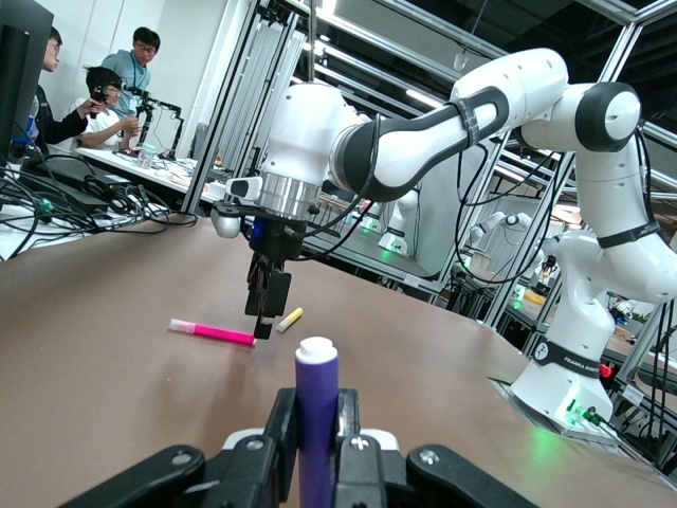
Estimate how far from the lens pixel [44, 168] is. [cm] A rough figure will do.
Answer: approximately 110 cm
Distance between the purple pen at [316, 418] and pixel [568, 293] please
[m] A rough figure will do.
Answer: approximately 0.86 m
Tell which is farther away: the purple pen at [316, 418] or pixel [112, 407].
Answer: pixel [112, 407]
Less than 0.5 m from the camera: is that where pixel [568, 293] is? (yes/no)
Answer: no
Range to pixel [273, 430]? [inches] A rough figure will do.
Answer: approximately 5 in
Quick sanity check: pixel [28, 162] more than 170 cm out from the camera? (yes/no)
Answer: no
